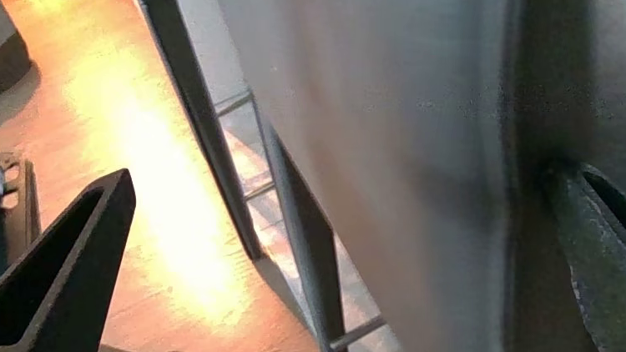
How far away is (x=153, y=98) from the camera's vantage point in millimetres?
1536

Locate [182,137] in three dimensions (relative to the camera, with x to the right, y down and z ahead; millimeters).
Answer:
(-332, -97, 1358)

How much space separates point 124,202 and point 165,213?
3.582 ft

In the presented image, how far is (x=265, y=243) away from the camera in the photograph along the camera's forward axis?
102.6cm

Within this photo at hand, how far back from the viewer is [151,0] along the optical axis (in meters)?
0.682

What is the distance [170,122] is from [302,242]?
37.86 inches

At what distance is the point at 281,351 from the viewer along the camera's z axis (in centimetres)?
85.1

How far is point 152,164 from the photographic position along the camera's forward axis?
130.4 centimetres

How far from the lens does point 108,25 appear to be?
2.011 meters

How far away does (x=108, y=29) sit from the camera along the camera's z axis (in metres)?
1.968

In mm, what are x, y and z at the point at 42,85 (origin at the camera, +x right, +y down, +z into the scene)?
(-915, -305, 1794)

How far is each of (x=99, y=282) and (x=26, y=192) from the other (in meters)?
0.541

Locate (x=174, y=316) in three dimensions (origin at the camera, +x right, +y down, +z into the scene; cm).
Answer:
(-25.3, 25.6, 95.7)

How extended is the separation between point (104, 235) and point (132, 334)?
36.84 inches

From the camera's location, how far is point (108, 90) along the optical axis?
1642 mm

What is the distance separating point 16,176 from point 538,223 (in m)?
0.587

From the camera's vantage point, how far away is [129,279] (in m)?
1.058
